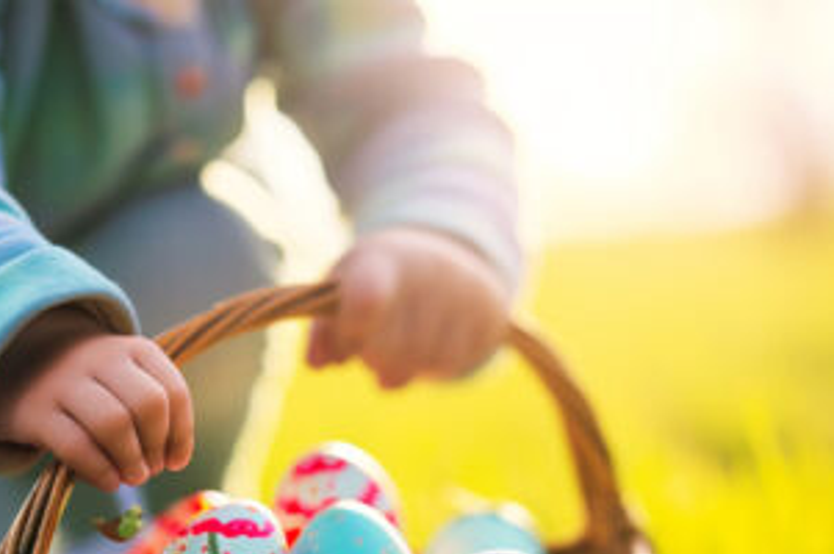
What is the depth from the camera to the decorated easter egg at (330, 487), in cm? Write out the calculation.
Edges: (271, 501), (400, 501)
Physical span across the view ~ 3.9 cm
Span in pixels = 400 - 271 = 129 px
Focal length ~ 3150 px
Distance from the camera = focal length * physical span / span in pixels = 3150 * 3.9 / 129 = 95.2 cm
